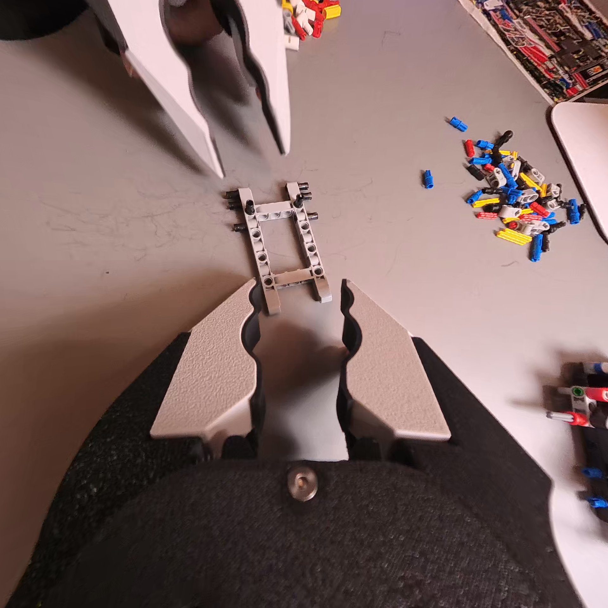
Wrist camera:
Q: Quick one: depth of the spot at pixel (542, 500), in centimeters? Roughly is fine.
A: 15 centimeters
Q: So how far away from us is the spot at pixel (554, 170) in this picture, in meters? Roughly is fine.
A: 0.23 meters
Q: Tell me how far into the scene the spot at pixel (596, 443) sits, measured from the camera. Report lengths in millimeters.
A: 162 millimeters
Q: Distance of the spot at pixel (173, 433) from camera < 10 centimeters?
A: yes
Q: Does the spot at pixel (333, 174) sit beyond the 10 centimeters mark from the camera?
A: yes
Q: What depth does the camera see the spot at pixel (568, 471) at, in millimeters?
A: 163 millimeters
